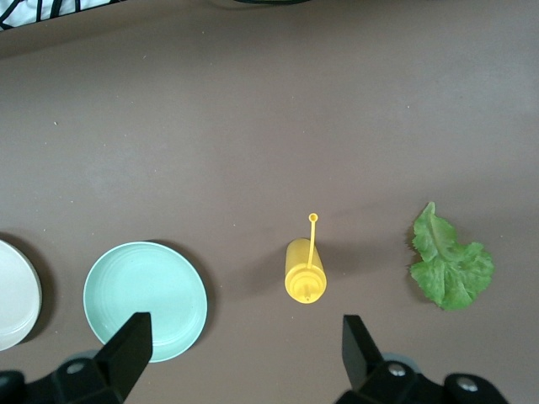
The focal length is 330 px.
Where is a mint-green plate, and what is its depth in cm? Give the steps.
Pixel: (141, 275)
Edge pixels: (87, 276), (204, 322)
Apparent span = sqrt((204 - 87)^2 + (322 - 276)^2) = 126 px
Physical span: about 19.8 cm
Distance from the camera = focal length * physical span / apparent span = 330 * 19.8 / 126 = 51.9 cm
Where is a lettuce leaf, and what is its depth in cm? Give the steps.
Pixel: (456, 271)
Edge pixels: (415, 236), (478, 292)
Apparent span = sqrt((478 - 415)^2 + (292 - 236)^2) = 84 px
Physical span: about 13.4 cm
Distance from the camera = focal length * physical span / apparent span = 330 * 13.4 / 84 = 52.6 cm
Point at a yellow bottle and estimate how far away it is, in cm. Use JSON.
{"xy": [306, 281], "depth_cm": 36.6}
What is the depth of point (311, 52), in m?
0.48
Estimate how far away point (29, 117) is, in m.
0.51
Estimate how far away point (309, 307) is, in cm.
52.6
